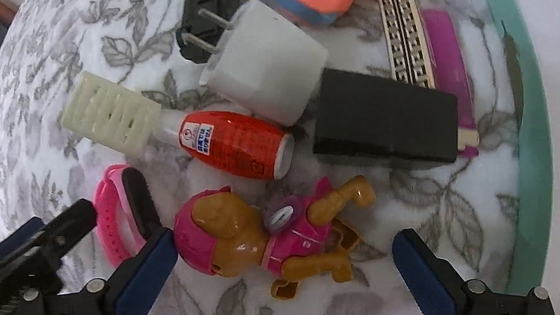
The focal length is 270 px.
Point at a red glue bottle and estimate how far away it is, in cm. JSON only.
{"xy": [241, 145], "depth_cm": 12.7}
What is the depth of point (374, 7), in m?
0.16
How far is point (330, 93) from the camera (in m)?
0.11
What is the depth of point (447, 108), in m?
0.10
